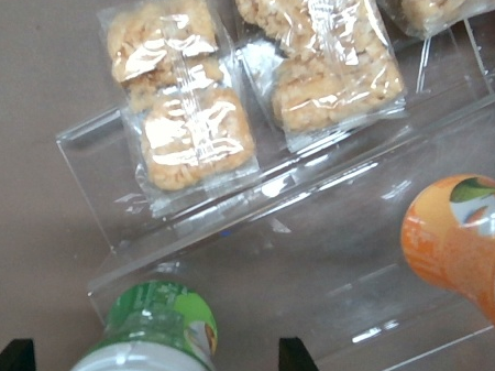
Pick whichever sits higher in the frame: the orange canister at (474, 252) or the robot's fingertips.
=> the orange canister at (474, 252)
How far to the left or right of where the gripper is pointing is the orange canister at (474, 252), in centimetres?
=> 10.0 right
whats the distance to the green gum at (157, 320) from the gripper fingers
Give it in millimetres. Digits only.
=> 10
